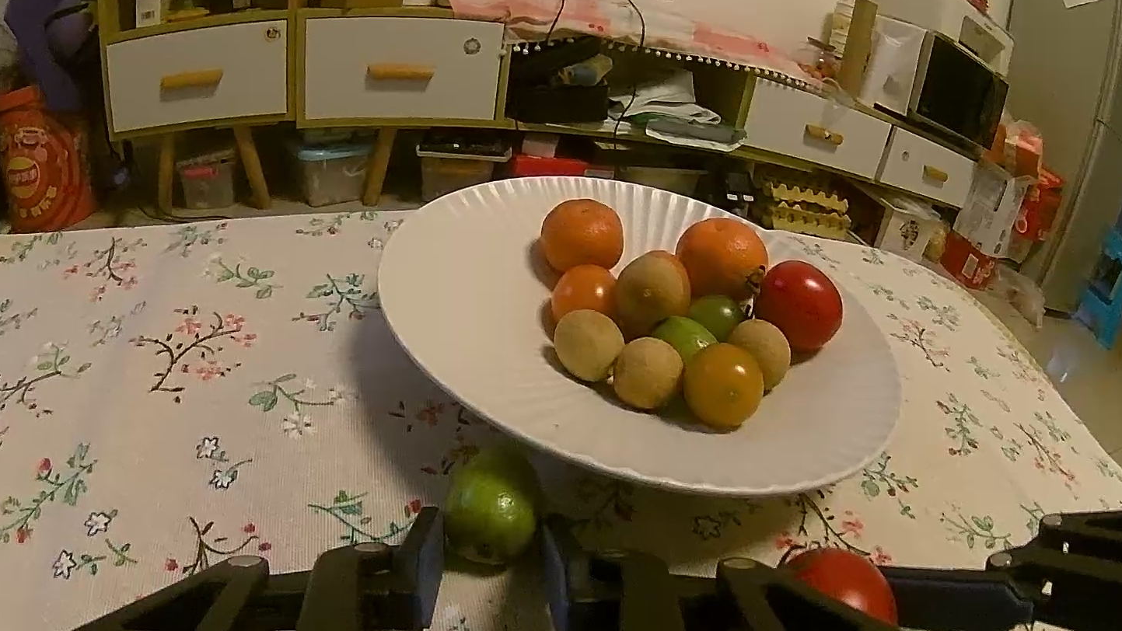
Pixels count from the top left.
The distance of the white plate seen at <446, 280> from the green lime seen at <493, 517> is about 11 centimeters.
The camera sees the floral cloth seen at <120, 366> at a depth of 20 centimeters.
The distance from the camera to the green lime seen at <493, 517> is 15 centimeters.
